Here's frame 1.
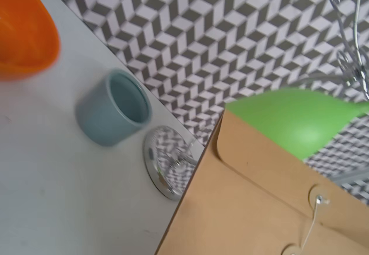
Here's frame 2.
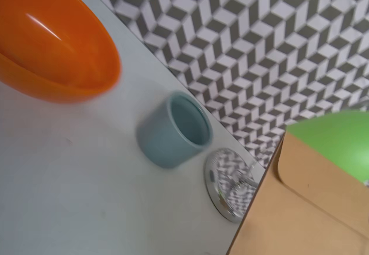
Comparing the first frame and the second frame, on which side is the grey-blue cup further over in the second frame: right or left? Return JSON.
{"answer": "right"}
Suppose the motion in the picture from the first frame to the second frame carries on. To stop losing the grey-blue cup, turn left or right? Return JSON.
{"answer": "right"}
